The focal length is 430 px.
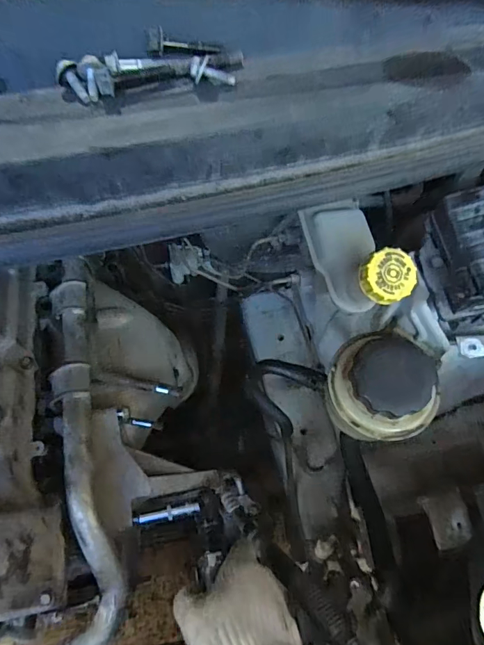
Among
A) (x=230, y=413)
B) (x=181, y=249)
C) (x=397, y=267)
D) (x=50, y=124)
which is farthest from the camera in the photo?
(x=230, y=413)

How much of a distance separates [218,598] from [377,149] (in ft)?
1.229

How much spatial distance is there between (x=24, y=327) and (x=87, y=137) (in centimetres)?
32.5

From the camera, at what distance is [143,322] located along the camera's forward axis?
609mm

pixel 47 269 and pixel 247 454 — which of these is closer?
pixel 47 269

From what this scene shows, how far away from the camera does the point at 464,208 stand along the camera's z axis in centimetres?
35.7

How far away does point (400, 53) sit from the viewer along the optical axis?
0.289 m

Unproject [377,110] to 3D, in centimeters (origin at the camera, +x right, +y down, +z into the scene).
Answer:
(8.2, -12.8, 26.2)

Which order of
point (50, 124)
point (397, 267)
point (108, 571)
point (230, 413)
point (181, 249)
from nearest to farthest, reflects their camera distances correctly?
1. point (50, 124)
2. point (397, 267)
3. point (108, 571)
4. point (181, 249)
5. point (230, 413)

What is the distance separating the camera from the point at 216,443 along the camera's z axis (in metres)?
0.779

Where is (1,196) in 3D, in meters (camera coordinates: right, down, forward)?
(-0.132, -0.069, 0.238)

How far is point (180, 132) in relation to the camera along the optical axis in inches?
9.42

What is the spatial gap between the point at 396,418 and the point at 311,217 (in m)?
0.216

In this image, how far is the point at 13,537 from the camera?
1.216 feet

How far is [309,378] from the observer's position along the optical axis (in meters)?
0.466

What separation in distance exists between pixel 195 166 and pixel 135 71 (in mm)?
70

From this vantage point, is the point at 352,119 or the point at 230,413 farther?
the point at 230,413

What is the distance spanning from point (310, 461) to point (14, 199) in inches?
23.16

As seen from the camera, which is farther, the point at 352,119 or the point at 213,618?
the point at 213,618

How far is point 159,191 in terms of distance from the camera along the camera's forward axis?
0.264m

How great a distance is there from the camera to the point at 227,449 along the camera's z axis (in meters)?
0.787

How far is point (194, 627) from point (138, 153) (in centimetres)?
36.6

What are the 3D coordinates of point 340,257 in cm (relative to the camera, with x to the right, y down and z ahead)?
(9.4, -6.2, 41.6)
